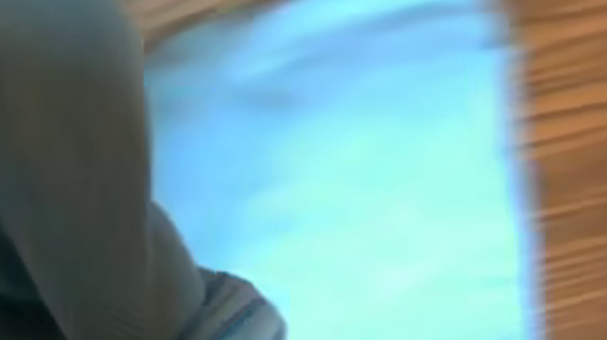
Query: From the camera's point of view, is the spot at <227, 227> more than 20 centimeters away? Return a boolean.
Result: true
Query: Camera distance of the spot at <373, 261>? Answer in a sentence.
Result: The distance from the camera to the spot at <373, 261> is 28.1 centimeters.
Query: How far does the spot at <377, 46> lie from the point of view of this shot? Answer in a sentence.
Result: The depth of the spot at <377, 46> is 26.6 centimeters.
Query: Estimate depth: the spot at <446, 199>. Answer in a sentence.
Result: The camera is separated from the spot at <446, 199> by 28.5 centimeters.
